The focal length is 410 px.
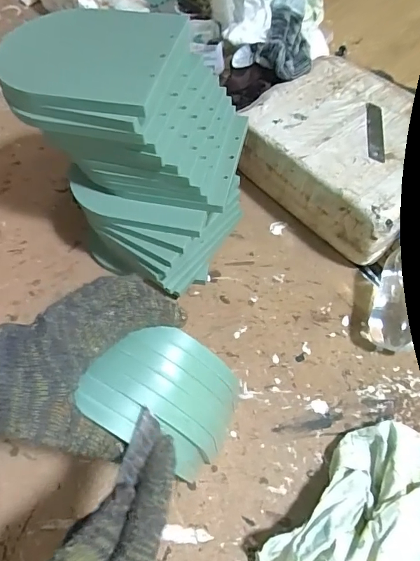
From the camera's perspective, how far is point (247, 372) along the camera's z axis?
0.46m

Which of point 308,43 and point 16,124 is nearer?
point 308,43

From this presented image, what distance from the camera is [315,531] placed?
0.35 m

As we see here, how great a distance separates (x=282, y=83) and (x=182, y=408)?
0.46 m

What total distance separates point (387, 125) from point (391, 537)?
0.45 m

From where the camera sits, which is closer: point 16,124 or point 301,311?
point 301,311

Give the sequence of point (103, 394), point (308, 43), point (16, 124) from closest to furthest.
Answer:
1. point (103, 394)
2. point (308, 43)
3. point (16, 124)

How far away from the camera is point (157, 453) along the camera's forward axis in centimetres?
26.4

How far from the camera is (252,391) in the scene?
45.2cm

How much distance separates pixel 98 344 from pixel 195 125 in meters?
0.26

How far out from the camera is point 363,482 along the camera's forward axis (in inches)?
14.96

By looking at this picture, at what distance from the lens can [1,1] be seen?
885mm

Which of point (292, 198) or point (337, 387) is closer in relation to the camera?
point (337, 387)

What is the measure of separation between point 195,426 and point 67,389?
0.314ft

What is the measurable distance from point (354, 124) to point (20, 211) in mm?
481

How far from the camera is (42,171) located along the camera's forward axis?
63.8cm

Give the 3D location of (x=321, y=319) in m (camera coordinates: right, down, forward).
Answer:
(0.135, 0.047, 0.492)

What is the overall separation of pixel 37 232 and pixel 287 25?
445mm

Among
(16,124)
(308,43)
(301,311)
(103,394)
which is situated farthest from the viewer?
(16,124)

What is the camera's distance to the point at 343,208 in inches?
18.41

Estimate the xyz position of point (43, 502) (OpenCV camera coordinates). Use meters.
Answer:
(-0.163, 0.217, 0.397)

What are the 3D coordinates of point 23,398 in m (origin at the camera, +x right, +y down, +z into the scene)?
(-0.119, 0.075, 0.259)

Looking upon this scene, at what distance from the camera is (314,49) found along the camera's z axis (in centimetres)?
61.5
